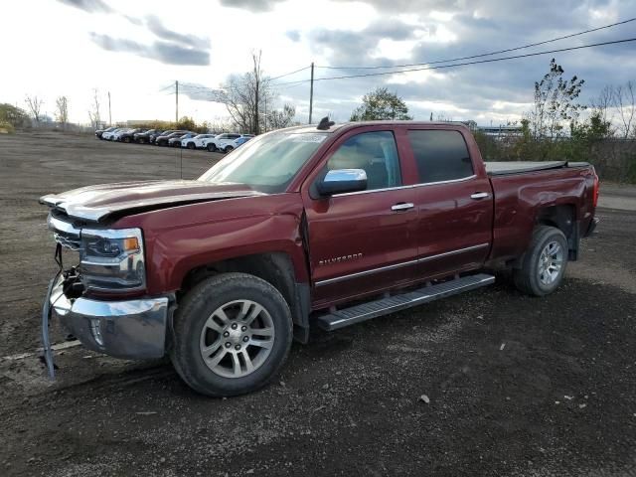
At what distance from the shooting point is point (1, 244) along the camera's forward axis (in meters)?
7.61

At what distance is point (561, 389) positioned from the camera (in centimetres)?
364

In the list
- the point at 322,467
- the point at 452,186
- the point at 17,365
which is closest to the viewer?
the point at 322,467

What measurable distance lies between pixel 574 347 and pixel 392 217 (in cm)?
199

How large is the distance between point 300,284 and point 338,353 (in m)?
0.82

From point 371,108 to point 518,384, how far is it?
108 ft

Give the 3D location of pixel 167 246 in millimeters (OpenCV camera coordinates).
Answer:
(-937, 53, 3105)

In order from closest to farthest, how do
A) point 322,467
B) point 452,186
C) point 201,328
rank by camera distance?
point 322,467
point 201,328
point 452,186

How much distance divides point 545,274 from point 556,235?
18.7 inches

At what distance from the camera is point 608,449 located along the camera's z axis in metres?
2.95

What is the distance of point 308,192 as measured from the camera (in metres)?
3.76

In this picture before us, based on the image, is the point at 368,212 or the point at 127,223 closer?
the point at 127,223

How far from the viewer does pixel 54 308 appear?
11.2 feet

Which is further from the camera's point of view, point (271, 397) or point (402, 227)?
point (402, 227)

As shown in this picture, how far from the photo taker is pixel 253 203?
3482 millimetres

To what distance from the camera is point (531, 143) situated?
25.6 metres

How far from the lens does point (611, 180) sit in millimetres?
23766

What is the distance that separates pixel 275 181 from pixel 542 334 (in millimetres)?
2862

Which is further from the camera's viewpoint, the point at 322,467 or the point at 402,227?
the point at 402,227

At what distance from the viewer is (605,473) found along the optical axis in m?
2.74

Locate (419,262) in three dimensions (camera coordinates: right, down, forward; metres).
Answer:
(0.92, 0.22, 4.49)

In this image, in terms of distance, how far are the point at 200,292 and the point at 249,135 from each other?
46275 mm

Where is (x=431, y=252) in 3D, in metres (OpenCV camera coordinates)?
(1.04, 0.13, 4.57)
